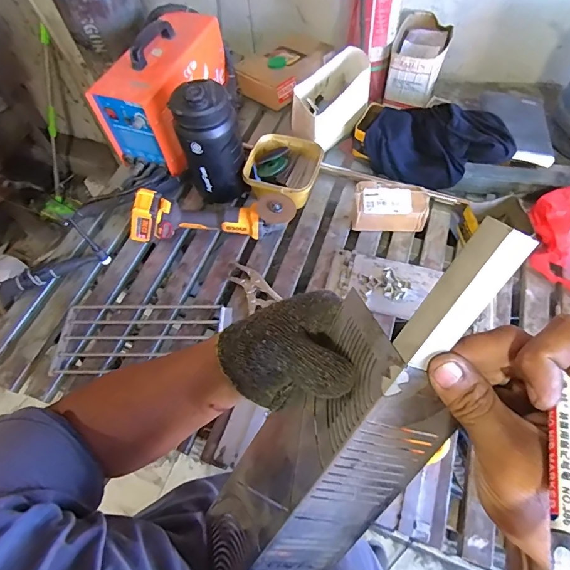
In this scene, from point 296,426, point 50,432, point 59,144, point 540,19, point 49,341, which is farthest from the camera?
point 59,144

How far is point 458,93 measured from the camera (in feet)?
3.73

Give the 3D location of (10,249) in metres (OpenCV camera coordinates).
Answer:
(-1.280, -0.168, 1.887)

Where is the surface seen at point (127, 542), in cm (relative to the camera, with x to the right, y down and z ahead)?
(-11.4, 18.7, 29.5)

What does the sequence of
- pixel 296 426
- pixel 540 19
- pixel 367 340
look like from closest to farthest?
pixel 367 340 → pixel 296 426 → pixel 540 19

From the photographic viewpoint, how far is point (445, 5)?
3.495ft

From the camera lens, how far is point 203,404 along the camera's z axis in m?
0.36

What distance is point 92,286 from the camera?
0.92m

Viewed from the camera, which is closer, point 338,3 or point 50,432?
point 50,432

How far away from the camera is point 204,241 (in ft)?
3.16

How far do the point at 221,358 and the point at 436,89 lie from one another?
45.78 inches

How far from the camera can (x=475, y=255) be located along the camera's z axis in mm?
195

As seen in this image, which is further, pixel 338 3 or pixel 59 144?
pixel 59 144

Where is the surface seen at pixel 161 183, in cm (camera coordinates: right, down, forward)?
(-31.8, -26.3, 102.5)

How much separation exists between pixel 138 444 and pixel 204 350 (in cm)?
12.0

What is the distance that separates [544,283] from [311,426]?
813mm

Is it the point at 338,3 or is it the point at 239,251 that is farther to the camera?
the point at 338,3

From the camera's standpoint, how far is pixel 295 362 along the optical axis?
0.27 m

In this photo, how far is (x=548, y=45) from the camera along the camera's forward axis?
1.08m

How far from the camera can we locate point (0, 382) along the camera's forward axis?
2.628 feet

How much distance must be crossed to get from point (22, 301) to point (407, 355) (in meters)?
0.94

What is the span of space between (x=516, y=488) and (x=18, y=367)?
0.92 metres

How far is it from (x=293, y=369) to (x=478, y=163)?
867 millimetres
